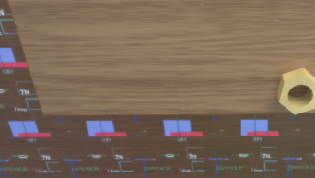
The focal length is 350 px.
further back: the spot at [83, 124] or the spot at [212, 82] - the spot at [83, 124]
the nut at [301, 100] distance from viewpoint - 0.283m
depth to the spot at [117, 160] - 1.430m
distance camera to the spot at [298, 53] - 0.272m
true distance the nut at [301, 100] to the spot at [212, 82] - 0.079m
d(the spot at [117, 160], the spot at [83, 124]) - 0.193m
